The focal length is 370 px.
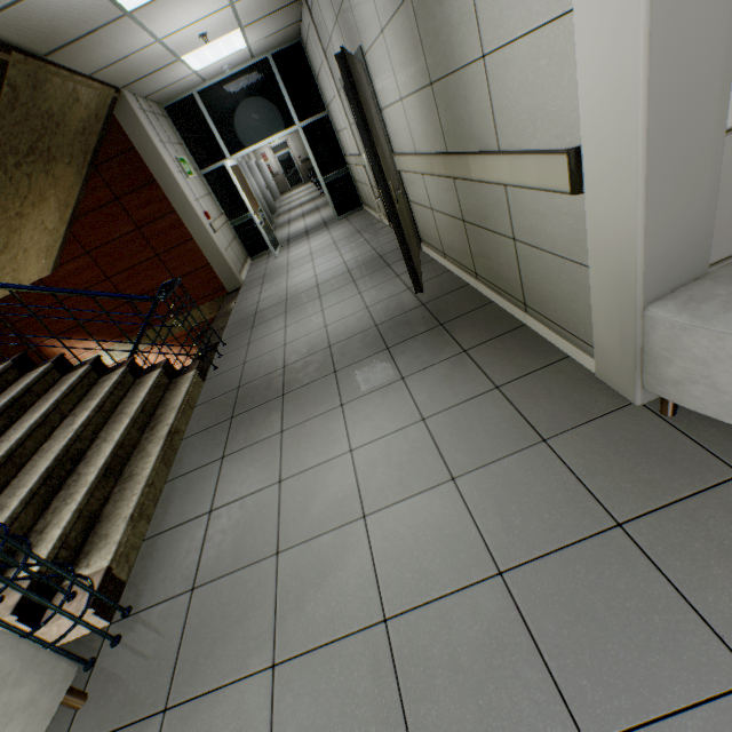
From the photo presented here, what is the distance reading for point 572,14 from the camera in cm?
127

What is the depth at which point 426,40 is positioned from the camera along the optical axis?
236 cm

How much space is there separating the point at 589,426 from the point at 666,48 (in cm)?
146

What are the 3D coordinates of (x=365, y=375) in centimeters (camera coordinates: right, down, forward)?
(0, 8, 296)

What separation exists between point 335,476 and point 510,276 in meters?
1.85

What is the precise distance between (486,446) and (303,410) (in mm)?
1480

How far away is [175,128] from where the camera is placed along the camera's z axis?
7297 millimetres

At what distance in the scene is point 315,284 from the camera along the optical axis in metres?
5.42

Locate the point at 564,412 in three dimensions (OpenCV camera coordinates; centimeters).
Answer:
(106, 25, 195)

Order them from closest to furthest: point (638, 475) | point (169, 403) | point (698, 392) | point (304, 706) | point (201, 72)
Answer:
point (304, 706), point (698, 392), point (638, 475), point (169, 403), point (201, 72)

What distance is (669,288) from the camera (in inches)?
59.0

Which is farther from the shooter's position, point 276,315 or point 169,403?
point 276,315

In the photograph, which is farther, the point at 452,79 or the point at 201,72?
the point at 201,72

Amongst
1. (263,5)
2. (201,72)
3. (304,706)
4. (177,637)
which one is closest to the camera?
(304,706)

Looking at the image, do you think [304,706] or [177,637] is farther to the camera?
[177,637]

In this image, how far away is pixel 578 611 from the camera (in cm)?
127

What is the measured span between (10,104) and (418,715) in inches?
226

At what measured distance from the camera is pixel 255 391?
3.45m

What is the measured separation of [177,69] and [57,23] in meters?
2.85

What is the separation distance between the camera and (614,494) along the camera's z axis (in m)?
1.53

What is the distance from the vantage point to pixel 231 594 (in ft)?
6.04

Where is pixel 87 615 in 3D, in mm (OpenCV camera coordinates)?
(-1456, 1307, 1914)

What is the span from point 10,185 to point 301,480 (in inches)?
196
